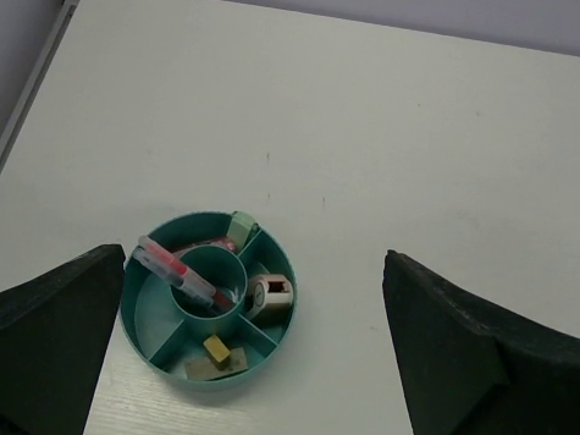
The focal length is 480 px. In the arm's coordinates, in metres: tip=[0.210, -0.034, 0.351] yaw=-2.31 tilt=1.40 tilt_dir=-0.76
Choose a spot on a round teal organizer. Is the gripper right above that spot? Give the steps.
Round teal organizer: pixel (149, 302)
Spot straight below the gripper: (221, 405)
Error right in the picture ≈ -0.074 m
Error up in the picture ≈ 0.087 m
Picture right, in the arm's axes = (cos(yaw), sin(yaw)) = (cos(-2.31), sin(-2.31)) = (-0.674, -0.739)
Picture up, in the arm's axes = (-sin(yaw), cos(yaw)) = (0.739, -0.674)
Move = error right × picture right + error up × picture up = -0.074 × (-0.674, -0.739) + 0.087 × (0.739, -0.674) = (0.114, -0.004) m
Target = tip + move = (0.210, -0.034) + (0.114, -0.004) = (0.324, -0.038) m
Length of the move = √(0.114² + (-0.004)²) = 0.114 m
Lined up (within 0.02 m)? 0.114 ≥ 0.02, so no
